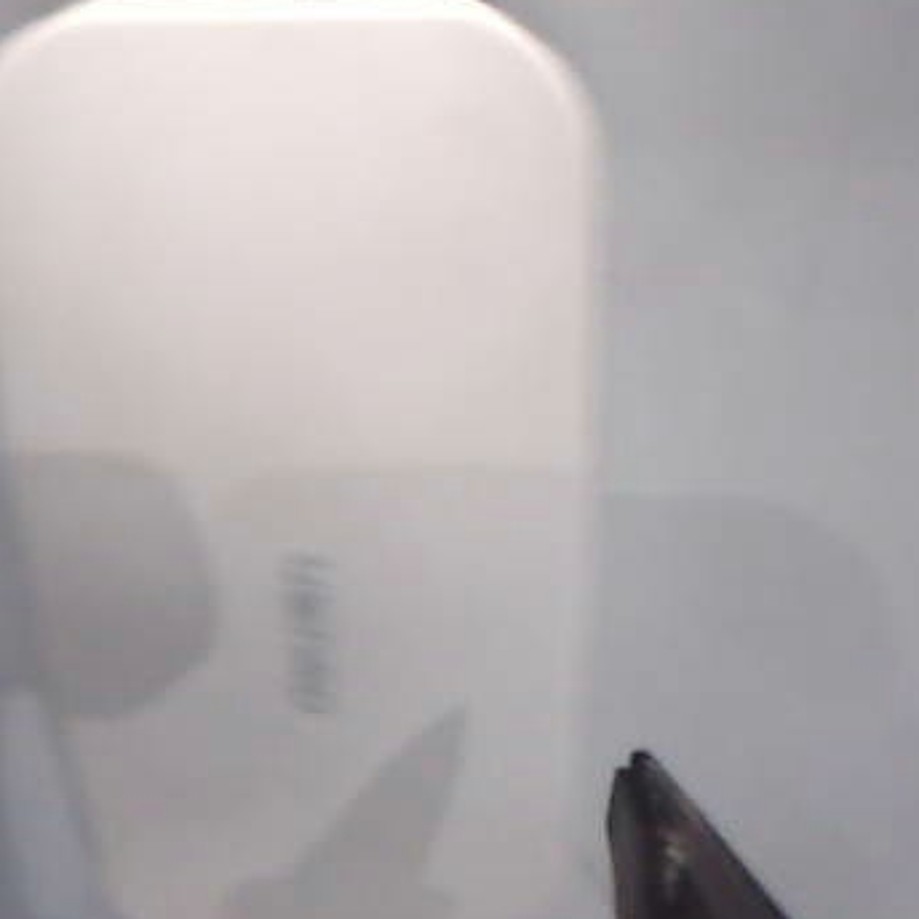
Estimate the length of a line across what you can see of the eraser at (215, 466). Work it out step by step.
Physical span ~ 6.3 cm
Edges: (10, 469), (592, 461)
Span in pixels = sqrt((592 - 10)**2 + (469 - 461)**2) = 582 px
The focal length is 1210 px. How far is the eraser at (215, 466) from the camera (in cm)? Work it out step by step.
Depth = focal length * physical span / span in pixels = 1210 * 6.3 / 582 = 13.1 cm
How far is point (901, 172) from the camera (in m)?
0.15
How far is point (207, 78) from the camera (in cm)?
11.5
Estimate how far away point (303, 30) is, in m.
0.11
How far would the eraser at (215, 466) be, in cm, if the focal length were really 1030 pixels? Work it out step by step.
Depth = focal length * physical span / span in pixels = 1030 * 6.3 / 582 = 11.1 cm
